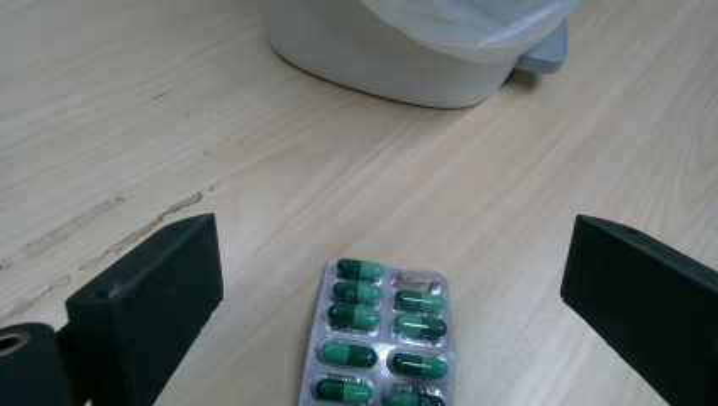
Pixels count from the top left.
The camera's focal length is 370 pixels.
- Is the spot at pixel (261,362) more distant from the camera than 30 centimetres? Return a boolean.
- False
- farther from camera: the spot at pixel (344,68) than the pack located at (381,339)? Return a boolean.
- True
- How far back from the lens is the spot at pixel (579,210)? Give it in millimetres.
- Its depth is about 209 millimetres.
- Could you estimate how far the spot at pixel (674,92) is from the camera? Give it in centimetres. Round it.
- That's 28 centimetres.
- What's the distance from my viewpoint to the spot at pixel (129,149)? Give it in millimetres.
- That's 201 millimetres.
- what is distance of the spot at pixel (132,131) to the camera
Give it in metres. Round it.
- Its depth is about 0.21 metres.
